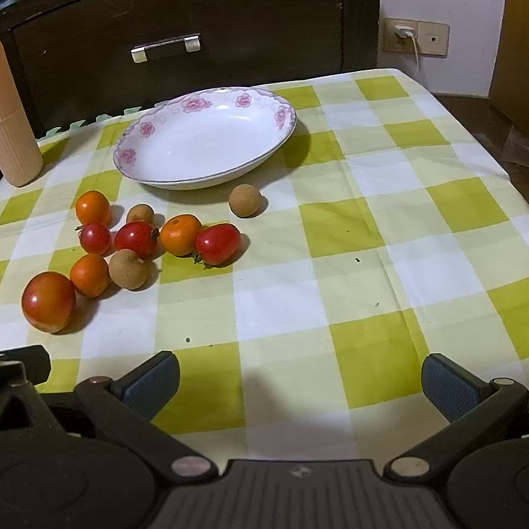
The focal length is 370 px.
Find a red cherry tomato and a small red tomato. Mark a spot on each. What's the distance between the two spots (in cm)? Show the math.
Red cherry tomato: pixel (95, 236), depth ≈ 26.4 cm
Small red tomato: pixel (217, 243), depth ≈ 25.2 cm
Gap in the image plane ≈ 10.6 cm
Depth gap = 26.4 - 25.2 = 1.2 cm
Straight-line distance = √(gap in the image plane² + depth gap²) = √(10.6² + 1.2²) = 10.7 cm
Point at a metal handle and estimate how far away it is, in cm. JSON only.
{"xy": [186, 42], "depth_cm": 37.9}
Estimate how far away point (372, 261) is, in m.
0.26
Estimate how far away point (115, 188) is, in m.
0.33
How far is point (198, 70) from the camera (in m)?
0.42
